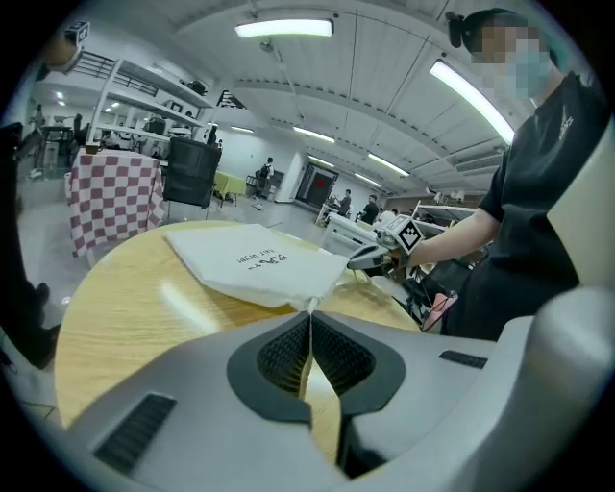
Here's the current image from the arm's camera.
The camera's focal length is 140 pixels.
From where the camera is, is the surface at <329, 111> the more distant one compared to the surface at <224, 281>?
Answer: yes
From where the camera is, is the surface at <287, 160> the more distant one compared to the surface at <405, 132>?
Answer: yes
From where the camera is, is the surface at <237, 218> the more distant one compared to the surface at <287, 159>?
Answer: no
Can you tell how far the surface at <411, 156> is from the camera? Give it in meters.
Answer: 3.00 meters
